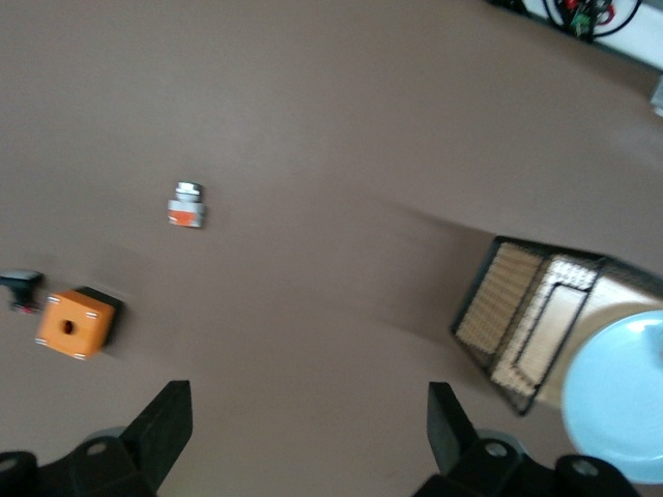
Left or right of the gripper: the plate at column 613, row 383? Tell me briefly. right
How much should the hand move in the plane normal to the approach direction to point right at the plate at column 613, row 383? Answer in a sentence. Go 0.308 m right and 0.100 m down.
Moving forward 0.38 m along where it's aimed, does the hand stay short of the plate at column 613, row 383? no
